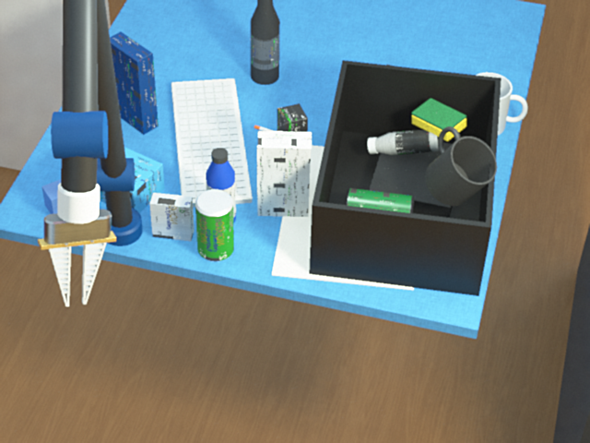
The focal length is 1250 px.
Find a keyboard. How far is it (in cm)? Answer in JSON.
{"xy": [206, 130], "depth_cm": 246.0}
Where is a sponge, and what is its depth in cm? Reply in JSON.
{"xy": [438, 118], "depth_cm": 231.6}
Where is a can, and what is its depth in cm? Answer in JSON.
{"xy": [215, 225], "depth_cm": 216.5}
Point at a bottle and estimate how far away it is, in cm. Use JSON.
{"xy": [404, 143], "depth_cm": 234.5}
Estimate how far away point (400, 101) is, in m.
2.410
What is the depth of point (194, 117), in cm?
248.7
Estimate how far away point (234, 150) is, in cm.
241.9
